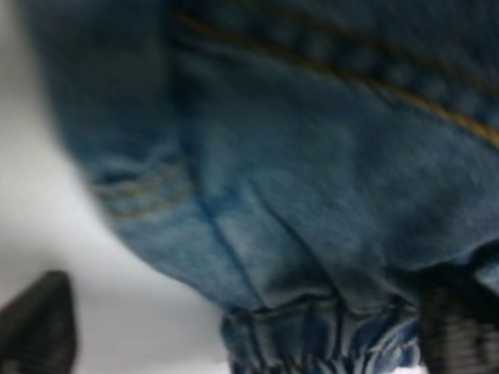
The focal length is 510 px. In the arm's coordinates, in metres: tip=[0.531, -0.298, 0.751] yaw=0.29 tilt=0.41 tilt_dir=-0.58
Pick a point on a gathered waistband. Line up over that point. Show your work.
Gathered waistband: at (313, 340)
Going straight down, the gripper lands at: (241, 299)
Error right in the picture: about 0.018 m
Error up in the picture: about -0.017 m
Picture right, in the arm's axes = (cos(yaw), sin(yaw)) = (cos(0.29), sin(0.29)) = (0.958, 0.286)
Picture up, in the arm's axes = (-sin(yaw), cos(yaw)) = (-0.286, 0.958)
Move = error right * picture right + error up * picture up = 0.018 * (0.958, 0.286) + (-0.017) * (-0.286, 0.958) = (0.022, -0.011) m
Goal = tip + move = (0.531, -0.298) + (0.022, -0.011) = (0.553, -0.309) m
Distance to move = sqrt(0.022^2 + (-0.011)^2) = 0.025 m
Lined up already (within 0.02 m)? 0.025 >= 0.02, so no
